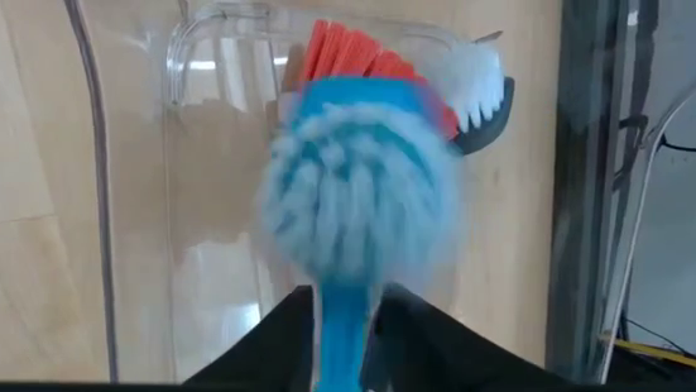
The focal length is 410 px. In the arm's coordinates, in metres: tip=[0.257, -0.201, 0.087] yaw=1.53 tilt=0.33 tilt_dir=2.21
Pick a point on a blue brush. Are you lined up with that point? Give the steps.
Blue brush: pixel (359, 190)
Where the gripper would land: (342, 298)
Error right in the image ≈ -0.001 m
Error up in the image ≈ 0.029 m
Image right, in the arm's axes = (cos(yaw), sin(yaw)) = (cos(1.53), sin(1.53)) = (0.041, 0.999)
Image up, in the arm's axes = (-sin(yaw), cos(yaw)) = (-0.999, 0.041)
Move = error right * image right + error up * image up = -0.001 * (0.041, 0.999) + 0.029 * (-0.999, 0.041) = (-0.029, 0.000) m
New position = tip + move = (0.257, -0.201) + (-0.029, 0.000) = (0.228, -0.201) m
Length of the move = sqrt((-0.029)^2 + 0.000^2) = 0.029 m
Lined up (within 0.02 m)? 0.029 >= 0.02, so no
